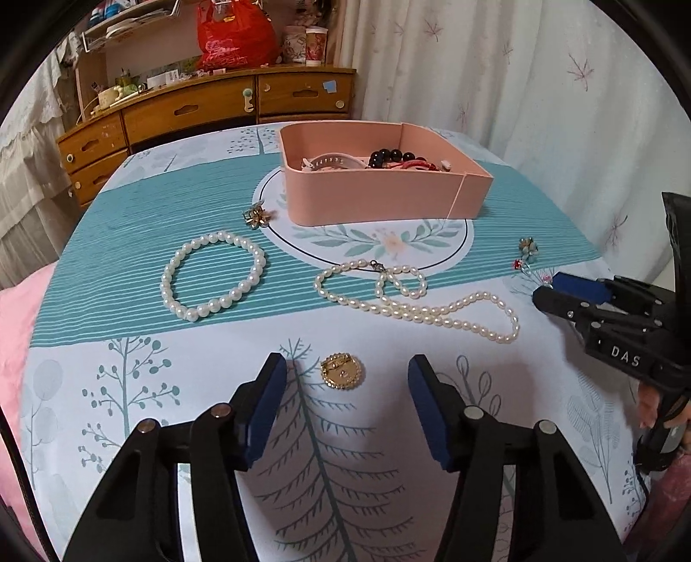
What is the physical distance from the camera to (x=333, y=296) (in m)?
0.154

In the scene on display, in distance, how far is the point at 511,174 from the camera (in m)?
0.347

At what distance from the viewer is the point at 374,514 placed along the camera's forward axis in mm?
87

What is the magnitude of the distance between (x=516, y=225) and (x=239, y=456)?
0.308 metres

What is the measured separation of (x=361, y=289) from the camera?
162 mm

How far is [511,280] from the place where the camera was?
0.604 ft

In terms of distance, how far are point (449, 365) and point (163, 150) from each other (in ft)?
1.483

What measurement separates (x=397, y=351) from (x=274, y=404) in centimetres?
7.1

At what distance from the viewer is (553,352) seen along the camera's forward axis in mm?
144

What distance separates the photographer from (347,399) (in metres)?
0.121

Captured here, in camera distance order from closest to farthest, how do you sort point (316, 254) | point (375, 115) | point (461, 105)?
point (316, 254) < point (461, 105) < point (375, 115)

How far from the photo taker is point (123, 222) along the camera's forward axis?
188 millimetres

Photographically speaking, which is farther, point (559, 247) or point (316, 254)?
point (559, 247)

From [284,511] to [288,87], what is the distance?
0.998m

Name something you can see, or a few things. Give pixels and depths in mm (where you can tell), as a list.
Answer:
- wooden dresser (194, 108): 621 mm
- long pearl necklace (413, 316)
- printed tablecloth (129, 242): 172 mm
- small gold flower brooch (257, 215): 189 mm
- pearl bracelet (213, 274)
- pink box (380, 197): 189 mm

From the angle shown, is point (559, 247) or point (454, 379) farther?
point (559, 247)

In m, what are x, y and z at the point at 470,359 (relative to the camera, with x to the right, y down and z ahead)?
(0.074, 0.038, 0.138)

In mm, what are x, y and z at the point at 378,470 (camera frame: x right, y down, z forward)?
(16, 79, 100)
